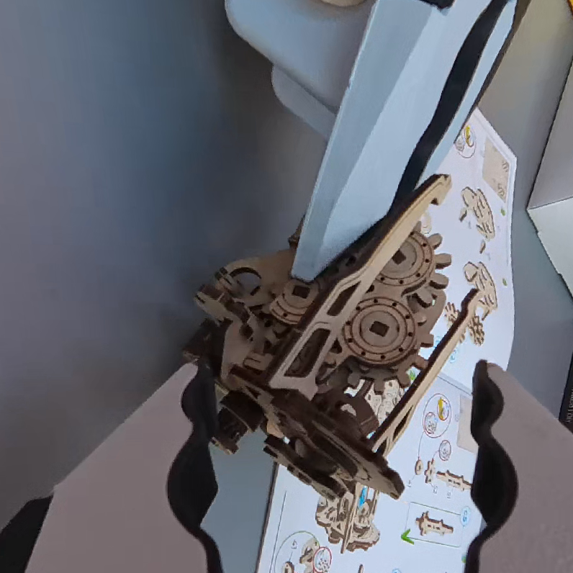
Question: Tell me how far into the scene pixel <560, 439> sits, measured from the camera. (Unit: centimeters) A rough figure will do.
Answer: 10 centimeters

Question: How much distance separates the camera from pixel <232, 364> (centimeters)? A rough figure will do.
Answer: 15 centimeters

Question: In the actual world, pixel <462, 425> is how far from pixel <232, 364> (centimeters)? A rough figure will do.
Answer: 16 centimeters

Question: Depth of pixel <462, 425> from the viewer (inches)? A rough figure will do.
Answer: 11 inches

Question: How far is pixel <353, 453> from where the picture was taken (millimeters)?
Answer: 135 millimeters

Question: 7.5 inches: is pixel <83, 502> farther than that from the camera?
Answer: no

